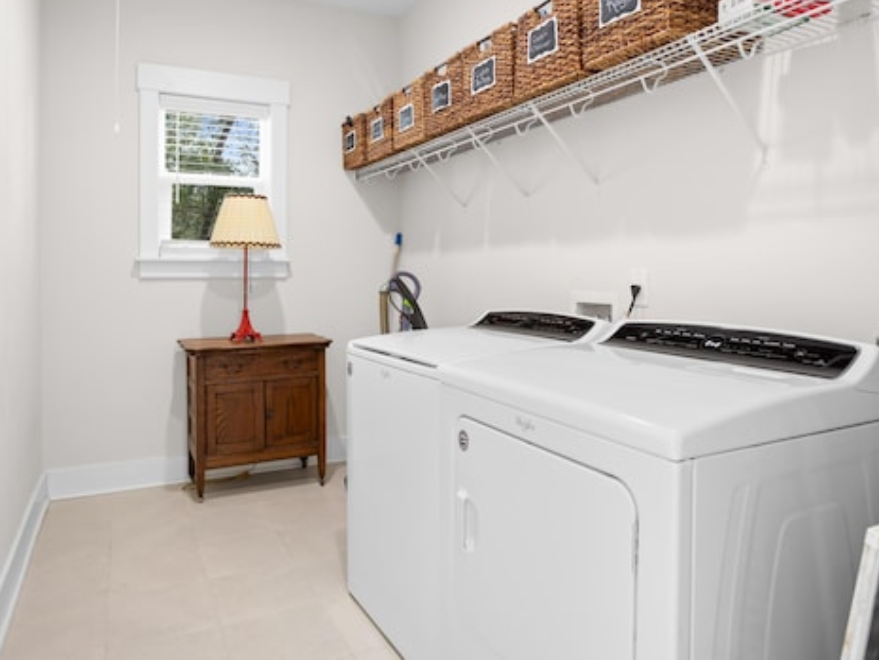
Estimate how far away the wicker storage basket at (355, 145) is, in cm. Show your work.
Endpoints: (353, 115), (353, 170)
True span ≈ 31.6 cm
Apparent span = 170 - 115 = 55 px
Focal length ≈ 640 px
Depth = focal length * true span / apparent span = 640 * 31.6 / 55 = 367.7 cm
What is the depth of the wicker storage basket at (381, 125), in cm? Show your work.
Endpoints: (379, 102), (379, 160)
True span ≈ 29.8 cm
Apparent span = 160 - 102 = 58 px
Depth = focal length * true span / apparent span = 640 * 29.8 / 58 = 328.8 cm
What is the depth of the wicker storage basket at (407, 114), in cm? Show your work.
Endpoints: (408, 83), (409, 148)
True span ≈ 29.6 cm
Apparent span = sqrt((409 - 408)^2 + (148 - 83)^2) = 65 px
Depth = focal length * true span / apparent span = 640 * 29.6 / 65 = 291.4 cm
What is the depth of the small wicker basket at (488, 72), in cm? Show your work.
Endpoints: (511, 22), (470, 122)
True span ≈ 39.0 cm
Apparent span = sqrt((511 - 470)^2 + (122 - 22)^2) = 108 px
Depth = focal length * true span / apparent span = 640 * 39.0 / 108 = 231.1 cm
